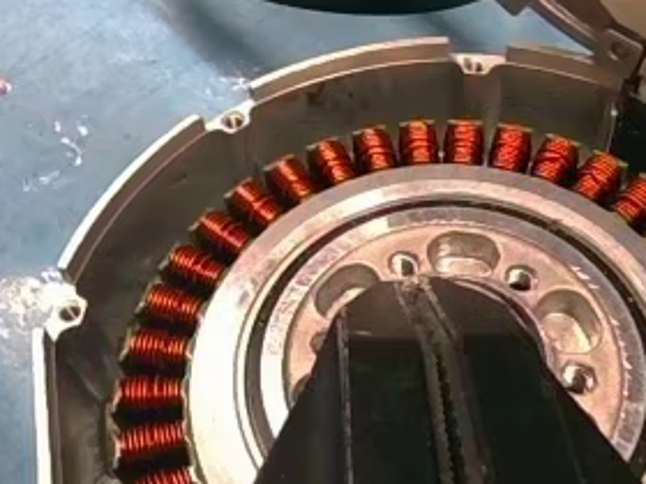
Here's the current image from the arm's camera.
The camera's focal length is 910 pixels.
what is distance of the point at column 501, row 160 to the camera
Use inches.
About 4.9 in
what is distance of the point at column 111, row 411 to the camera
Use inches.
About 4.4 in
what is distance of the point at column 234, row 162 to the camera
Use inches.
About 5.1 in
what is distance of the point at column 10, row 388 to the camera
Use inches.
About 5.8 in
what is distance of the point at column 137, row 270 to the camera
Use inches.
About 4.8 in
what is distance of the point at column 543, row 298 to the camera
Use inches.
About 4.4 in
